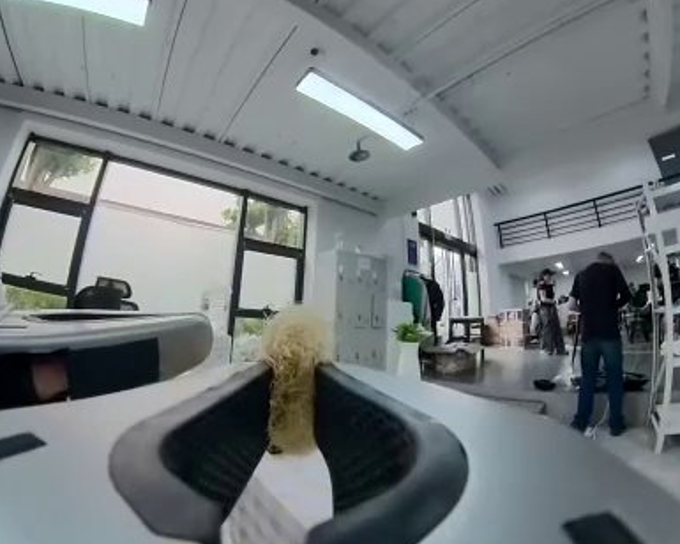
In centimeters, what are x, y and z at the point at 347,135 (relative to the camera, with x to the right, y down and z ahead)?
(10.0, -135.4, 244.5)

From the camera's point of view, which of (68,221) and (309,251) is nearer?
(68,221)

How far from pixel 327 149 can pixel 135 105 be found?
2.021 metres

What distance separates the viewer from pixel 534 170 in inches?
98.74

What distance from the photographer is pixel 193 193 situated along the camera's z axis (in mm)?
2656

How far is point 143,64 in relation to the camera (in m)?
1.308

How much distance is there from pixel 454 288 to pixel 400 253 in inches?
79.57

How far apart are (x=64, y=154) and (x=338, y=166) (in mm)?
3092

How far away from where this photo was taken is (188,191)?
2.616m

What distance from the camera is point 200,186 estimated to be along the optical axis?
2711 mm

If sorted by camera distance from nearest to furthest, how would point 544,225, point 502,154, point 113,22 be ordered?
point 113,22, point 502,154, point 544,225

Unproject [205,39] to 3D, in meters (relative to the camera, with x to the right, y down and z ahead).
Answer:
(-0.865, -1.562, 1.239)

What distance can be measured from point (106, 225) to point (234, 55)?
2.033 metres

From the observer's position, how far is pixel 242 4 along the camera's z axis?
41.00 inches

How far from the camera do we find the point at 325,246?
3.450 meters

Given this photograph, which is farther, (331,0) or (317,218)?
(317,218)

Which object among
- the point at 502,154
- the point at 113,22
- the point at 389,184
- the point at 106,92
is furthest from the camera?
the point at 389,184

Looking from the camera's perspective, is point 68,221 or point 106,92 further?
point 68,221

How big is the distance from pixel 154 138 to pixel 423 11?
251.4cm

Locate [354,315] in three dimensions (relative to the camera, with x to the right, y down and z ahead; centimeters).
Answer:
(16.4, 49.6, 307.6)

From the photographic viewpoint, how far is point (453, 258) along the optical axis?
5728 mm

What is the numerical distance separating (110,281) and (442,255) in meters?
5.516

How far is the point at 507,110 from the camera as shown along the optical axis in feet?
6.645
